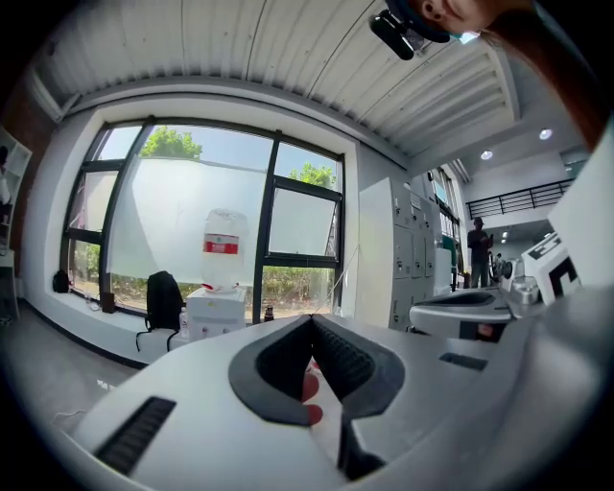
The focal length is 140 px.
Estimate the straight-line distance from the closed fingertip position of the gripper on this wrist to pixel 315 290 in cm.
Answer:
156.4

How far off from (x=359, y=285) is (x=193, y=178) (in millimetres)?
1971

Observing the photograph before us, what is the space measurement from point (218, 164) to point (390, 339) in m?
1.782

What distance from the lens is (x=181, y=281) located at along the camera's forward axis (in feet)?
3.484

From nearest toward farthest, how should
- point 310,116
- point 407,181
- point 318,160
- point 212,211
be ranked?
point 212,211, point 310,116, point 318,160, point 407,181

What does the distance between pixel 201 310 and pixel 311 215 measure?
1.348m

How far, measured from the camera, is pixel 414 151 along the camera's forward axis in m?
1.822

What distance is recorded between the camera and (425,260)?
1.249 m

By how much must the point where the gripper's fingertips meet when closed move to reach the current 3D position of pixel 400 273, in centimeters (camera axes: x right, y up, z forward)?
(74.3, -19.5, 95.1)

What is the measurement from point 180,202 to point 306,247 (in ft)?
4.477

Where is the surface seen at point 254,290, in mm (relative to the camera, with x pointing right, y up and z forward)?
(-490, -423, 1235)

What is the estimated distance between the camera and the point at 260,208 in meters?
1.403

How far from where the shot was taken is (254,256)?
52.51 inches

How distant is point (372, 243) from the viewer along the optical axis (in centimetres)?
126.2

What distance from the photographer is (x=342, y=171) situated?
178.2 centimetres

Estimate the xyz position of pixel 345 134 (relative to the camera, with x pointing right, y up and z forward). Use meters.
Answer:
(0.468, 1.382, 1.555)

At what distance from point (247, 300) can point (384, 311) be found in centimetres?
120.3

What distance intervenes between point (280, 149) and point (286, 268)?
4.595 feet

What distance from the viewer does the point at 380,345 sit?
0.059 m

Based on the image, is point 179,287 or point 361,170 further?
point 361,170

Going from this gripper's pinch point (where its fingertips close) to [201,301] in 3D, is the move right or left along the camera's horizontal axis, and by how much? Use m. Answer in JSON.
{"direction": "left", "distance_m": 0.534}

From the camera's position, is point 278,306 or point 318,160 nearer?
point 278,306

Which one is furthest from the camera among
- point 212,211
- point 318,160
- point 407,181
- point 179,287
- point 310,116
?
point 407,181

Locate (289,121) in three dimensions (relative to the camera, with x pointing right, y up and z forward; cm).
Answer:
(-21.9, 136.8, 132.8)

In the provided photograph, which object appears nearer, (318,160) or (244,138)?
(244,138)

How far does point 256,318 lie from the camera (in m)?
1.209

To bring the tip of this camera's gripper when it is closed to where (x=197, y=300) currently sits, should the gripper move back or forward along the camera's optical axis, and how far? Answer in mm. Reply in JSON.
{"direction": "forward", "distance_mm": 474}
